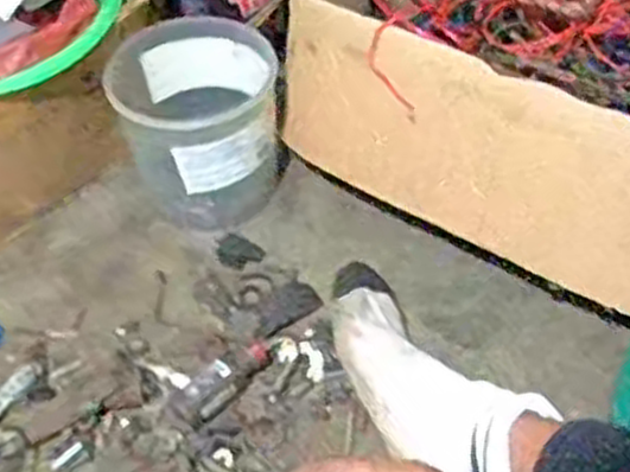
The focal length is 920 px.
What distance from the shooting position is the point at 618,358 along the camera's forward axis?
84.8 centimetres

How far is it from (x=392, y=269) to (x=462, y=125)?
0.19 metres

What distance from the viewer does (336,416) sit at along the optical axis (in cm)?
85.4

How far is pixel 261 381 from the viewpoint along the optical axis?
88.3 centimetres

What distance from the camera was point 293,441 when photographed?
0.84 metres

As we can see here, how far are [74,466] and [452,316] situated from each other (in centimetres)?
37.3

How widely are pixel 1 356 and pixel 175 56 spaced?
1.134 ft

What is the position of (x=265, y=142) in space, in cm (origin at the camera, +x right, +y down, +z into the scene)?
(-5.2, -10.3, 101.8)

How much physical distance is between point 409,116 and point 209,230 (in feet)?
0.88

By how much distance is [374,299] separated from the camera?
33.65 inches

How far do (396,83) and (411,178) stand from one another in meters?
0.09

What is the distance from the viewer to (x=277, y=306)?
93.1 centimetres

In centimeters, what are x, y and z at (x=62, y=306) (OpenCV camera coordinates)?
(-25.1, 6.9, 97.7)

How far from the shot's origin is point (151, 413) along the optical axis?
857 mm

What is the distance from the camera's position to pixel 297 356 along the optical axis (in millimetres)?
892

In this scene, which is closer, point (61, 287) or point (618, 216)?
point (618, 216)

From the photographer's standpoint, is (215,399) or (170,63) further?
(170,63)

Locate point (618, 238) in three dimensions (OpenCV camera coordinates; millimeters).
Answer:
(276, 3, 815)

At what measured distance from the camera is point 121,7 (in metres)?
0.95

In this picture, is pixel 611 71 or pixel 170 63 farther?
pixel 170 63

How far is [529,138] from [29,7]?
49.5 cm
